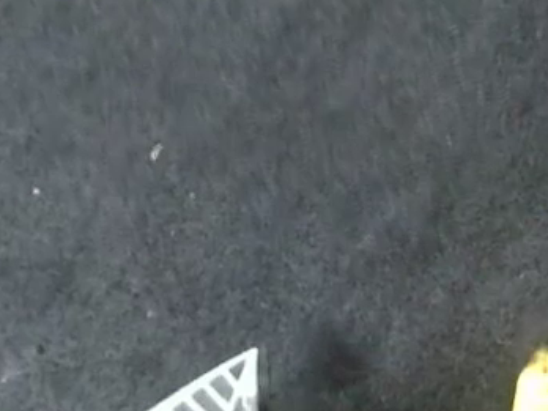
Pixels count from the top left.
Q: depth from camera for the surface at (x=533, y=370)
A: That's 12.2 cm.
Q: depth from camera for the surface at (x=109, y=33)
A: That's 14.0 cm.
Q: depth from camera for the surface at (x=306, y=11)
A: That's 13.7 cm.
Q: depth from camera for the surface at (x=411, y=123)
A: That's 13.3 cm.
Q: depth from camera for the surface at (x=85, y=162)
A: That's 13.9 cm.
